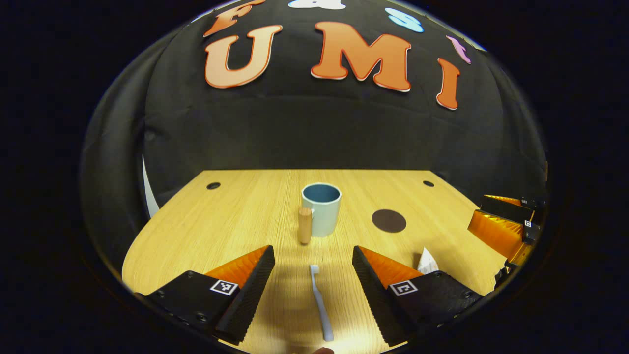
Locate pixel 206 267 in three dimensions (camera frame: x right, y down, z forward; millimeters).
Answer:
(-202, 187, 198)

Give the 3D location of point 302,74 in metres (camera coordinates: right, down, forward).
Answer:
(-0.040, -0.410, 0.424)

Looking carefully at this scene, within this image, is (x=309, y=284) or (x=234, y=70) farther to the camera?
(x=234, y=70)

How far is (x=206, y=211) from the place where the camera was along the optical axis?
1.179ft

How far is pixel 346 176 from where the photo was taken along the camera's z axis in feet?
1.95

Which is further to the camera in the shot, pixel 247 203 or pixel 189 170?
pixel 189 170

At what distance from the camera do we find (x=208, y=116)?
1.574 feet

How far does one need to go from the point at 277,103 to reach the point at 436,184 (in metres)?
0.74

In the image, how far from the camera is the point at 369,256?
0.11 meters

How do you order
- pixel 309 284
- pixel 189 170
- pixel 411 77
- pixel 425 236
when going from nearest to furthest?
1. pixel 309 284
2. pixel 425 236
3. pixel 411 77
4. pixel 189 170

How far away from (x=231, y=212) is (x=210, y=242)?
121 millimetres

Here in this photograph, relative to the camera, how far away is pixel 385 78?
0.42 meters

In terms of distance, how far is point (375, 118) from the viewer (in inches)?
21.38

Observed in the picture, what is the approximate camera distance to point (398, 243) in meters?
0.28

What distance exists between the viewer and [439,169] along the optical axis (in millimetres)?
674

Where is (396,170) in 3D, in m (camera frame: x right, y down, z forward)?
(0.390, -0.051, 0.669)

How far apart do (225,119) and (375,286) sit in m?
0.67

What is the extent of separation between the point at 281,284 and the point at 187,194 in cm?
47.6

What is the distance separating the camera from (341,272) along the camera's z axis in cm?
22.3

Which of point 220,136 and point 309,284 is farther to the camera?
point 220,136

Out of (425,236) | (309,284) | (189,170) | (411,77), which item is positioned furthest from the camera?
(189,170)

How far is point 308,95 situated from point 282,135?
19.7 cm

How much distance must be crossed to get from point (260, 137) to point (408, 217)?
587 mm
